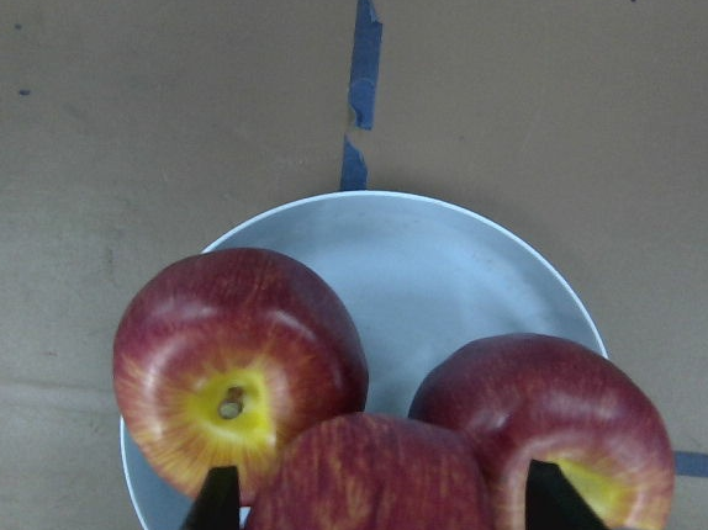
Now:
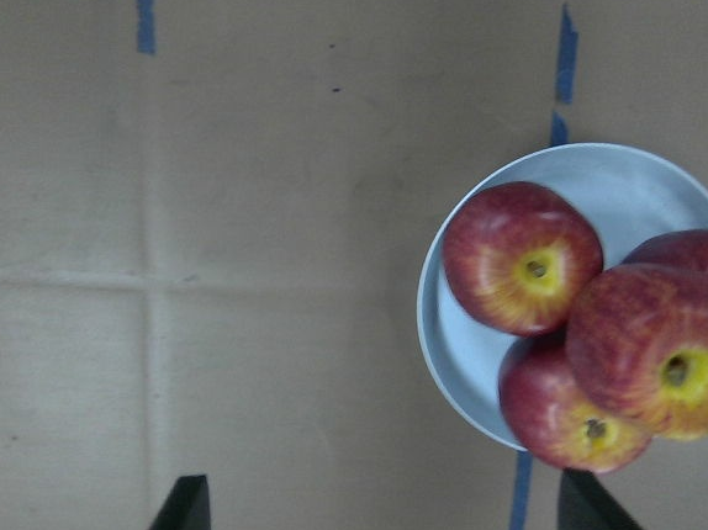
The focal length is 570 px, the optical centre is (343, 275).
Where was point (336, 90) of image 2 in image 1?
[22, 93]
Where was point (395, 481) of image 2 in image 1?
out of view
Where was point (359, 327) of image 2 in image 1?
[63, 444]
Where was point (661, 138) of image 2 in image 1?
[507, 188]
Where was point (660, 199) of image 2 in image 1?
[501, 280]
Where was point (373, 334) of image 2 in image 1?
[83, 456]
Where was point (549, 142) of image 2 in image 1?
[337, 185]
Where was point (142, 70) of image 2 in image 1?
out of view
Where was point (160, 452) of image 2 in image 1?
out of view
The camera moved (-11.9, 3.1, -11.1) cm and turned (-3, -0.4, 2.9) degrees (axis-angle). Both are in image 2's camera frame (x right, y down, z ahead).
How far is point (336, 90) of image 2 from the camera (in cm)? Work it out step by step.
Same point in image 1: (22, 93)
Lens distortion: small
Corrected for the turn = (22, 93) rotated by (3, 0.4, -2.9) degrees = (12, 77)
Parallax in x = 12 - 336 = -324 px
Pixels from centre = 12 - 343 = -331 px
Depth = (focal length * move right - pixels from centre * move ahead) / parallax = (570 * (-11.9) - (-331) * (-11.1)) / (-324) = (-6783 - 3674.1) / (-324) = -10457.1 / (-324) = 32.3 cm
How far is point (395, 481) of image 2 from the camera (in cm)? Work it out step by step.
Same point in image 1: out of view, so can't triangulate
Estimated depth ~ 36.6 cm
